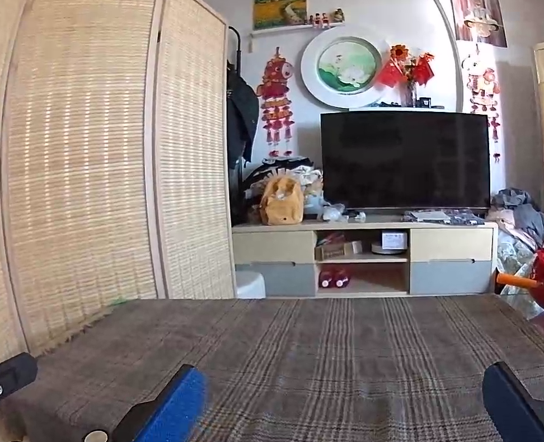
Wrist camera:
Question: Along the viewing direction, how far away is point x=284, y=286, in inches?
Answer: 72.7

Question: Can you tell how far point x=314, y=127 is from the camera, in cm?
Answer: 225.7

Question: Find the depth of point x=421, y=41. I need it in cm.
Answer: 200.9

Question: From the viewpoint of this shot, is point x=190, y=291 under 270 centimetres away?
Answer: Yes.

